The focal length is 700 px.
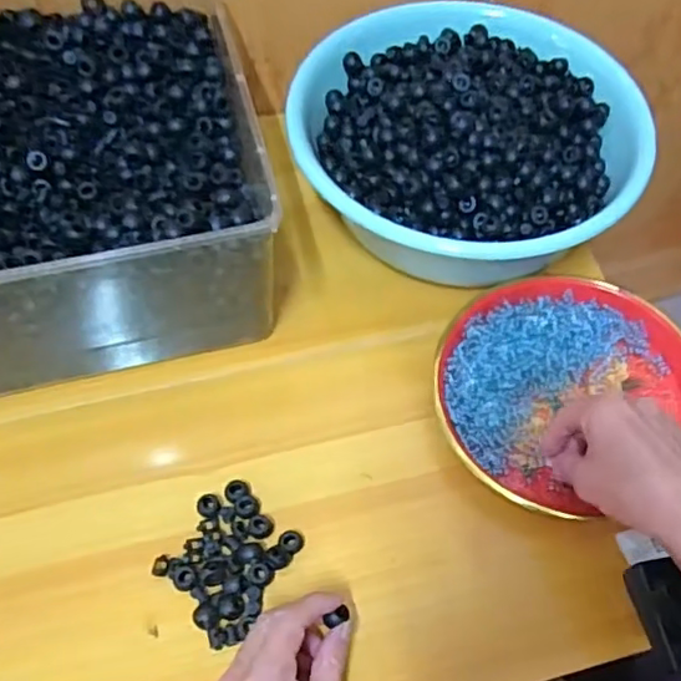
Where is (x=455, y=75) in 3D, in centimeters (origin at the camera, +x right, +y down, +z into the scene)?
(10.2, -21.3, 63.0)

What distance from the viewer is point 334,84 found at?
0.663 metres

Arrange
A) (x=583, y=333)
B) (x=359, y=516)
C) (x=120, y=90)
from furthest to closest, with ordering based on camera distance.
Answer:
1. (x=120, y=90)
2. (x=583, y=333)
3. (x=359, y=516)

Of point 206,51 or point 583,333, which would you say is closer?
point 583,333

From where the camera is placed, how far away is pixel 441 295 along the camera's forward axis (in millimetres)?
625

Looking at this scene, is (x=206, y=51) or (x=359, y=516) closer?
(x=359, y=516)

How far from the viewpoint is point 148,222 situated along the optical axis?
55.2 cm

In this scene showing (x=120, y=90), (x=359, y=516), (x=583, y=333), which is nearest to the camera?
(x=359, y=516)

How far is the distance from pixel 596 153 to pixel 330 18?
0.883ft

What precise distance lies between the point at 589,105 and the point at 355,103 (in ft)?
0.655

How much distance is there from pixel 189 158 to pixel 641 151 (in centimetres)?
36.1

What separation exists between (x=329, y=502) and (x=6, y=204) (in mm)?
313

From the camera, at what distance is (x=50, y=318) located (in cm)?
50.8

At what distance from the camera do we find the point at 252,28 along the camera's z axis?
69.2 centimetres

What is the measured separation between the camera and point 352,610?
467mm

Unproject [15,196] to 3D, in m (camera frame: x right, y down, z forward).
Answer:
(-0.228, -0.094, 0.565)

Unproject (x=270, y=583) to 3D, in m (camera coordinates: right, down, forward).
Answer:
(-0.048, 0.174, 0.478)

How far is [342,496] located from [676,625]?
0.829ft

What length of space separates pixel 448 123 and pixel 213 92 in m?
0.185

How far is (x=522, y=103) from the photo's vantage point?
633 millimetres

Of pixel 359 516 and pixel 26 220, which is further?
pixel 26 220

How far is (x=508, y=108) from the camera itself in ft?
2.038

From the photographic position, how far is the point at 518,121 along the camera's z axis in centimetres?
61.7
